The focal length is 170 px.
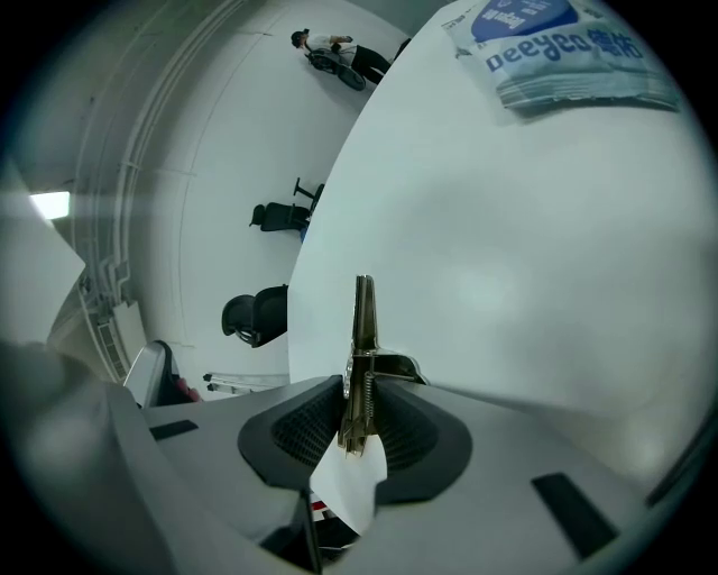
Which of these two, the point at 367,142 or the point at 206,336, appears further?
the point at 206,336

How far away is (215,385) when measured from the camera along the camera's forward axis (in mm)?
2227

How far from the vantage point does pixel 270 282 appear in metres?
2.279

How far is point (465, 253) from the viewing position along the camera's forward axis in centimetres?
8.5

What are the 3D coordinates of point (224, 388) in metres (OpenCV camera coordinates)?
(-2.401, 1.706, 2.301)

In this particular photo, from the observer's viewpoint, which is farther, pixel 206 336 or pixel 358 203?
pixel 206 336

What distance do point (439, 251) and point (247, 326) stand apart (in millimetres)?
942

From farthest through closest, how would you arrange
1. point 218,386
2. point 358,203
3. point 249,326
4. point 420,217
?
point 218,386 → point 249,326 → point 358,203 → point 420,217

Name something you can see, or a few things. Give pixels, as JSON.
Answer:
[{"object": "metal clip", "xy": [362, 336]}]

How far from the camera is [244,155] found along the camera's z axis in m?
1.520

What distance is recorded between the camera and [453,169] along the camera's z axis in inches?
3.59

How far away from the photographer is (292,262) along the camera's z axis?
2.322 metres

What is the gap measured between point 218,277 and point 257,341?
6.000ft

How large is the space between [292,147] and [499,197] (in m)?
2.676

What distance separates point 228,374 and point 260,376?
0.600 meters

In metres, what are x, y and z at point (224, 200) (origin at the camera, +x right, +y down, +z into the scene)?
(-1.685, -1.151, 1.632)

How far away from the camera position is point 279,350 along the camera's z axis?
271.5cm

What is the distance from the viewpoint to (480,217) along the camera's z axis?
0.078m
